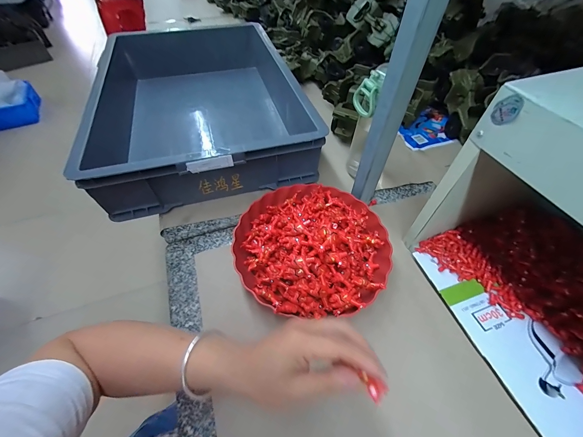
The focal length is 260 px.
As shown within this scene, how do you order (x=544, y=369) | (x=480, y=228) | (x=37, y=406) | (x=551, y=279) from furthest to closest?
(x=480, y=228), (x=551, y=279), (x=544, y=369), (x=37, y=406)

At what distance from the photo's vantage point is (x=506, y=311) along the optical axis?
0.382 m

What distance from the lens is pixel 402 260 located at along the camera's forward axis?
17.67 inches

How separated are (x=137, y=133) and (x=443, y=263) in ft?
2.618

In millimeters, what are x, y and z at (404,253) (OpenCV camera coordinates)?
(197, 61, 452)

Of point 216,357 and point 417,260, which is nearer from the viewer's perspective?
point 216,357

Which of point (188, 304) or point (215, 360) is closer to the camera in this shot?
point (215, 360)

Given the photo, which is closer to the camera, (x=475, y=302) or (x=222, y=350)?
(x=222, y=350)

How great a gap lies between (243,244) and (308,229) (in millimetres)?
113

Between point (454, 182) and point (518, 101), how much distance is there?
11.0 centimetres

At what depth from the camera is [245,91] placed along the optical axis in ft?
2.790

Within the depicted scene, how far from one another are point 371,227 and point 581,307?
324 mm

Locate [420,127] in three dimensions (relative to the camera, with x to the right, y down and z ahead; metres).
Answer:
(0.345, -0.242, 0.695)

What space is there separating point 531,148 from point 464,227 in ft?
0.803

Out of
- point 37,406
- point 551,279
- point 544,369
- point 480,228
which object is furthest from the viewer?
point 480,228

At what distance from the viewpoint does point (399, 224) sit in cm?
49.6

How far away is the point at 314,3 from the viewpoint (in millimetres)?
952

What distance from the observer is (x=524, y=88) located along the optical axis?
0.802 ft

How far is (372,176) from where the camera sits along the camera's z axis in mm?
452

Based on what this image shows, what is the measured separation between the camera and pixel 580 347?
0.348m

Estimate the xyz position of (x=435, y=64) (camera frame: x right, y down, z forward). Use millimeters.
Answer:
(393, -419, 708)

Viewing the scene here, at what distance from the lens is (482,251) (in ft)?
1.418

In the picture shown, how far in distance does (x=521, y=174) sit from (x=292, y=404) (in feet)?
1.222
